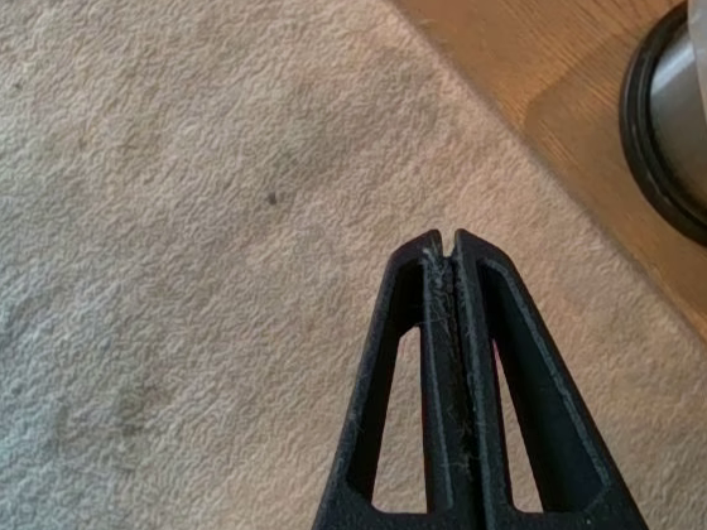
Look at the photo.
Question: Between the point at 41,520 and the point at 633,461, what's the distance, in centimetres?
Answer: 47.1 centimetres

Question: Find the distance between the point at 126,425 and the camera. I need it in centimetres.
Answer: 65.3 centimetres

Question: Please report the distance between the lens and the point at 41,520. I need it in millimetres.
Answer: 643 millimetres

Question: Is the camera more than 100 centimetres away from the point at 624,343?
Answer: No

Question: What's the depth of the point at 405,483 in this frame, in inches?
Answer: 24.9 inches

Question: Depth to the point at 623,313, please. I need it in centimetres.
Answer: 67.1 centimetres

